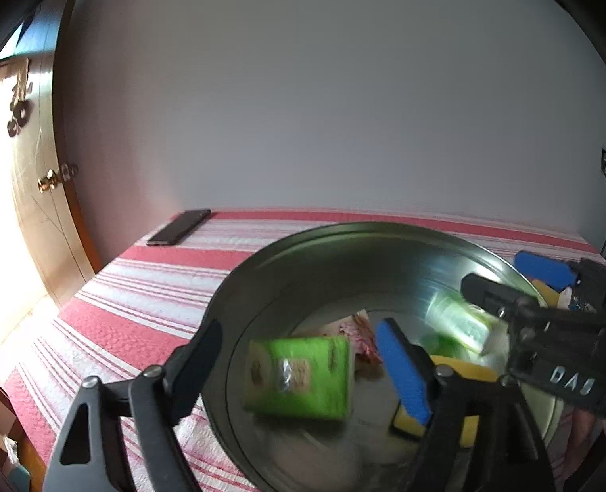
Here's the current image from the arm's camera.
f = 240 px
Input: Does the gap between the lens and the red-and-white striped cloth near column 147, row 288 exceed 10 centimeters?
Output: yes
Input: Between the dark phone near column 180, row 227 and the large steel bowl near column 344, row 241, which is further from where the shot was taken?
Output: The dark phone is further.
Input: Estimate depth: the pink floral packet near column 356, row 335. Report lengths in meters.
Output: 0.155 meters or so.
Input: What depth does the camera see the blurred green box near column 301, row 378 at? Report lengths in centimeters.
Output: Approximately 13.3 centimeters.
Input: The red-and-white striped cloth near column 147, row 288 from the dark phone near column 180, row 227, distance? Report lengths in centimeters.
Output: Straight line: 18.4 centimeters.
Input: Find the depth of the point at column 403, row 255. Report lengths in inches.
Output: That's 9.1 inches.
